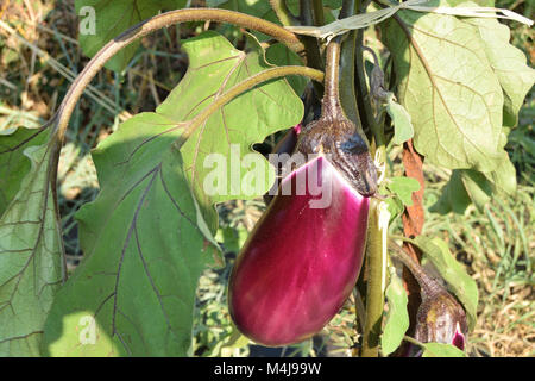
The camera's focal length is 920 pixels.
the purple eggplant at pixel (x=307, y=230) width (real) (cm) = 8
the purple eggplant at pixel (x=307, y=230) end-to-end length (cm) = 23
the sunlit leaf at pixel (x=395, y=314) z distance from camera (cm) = 74
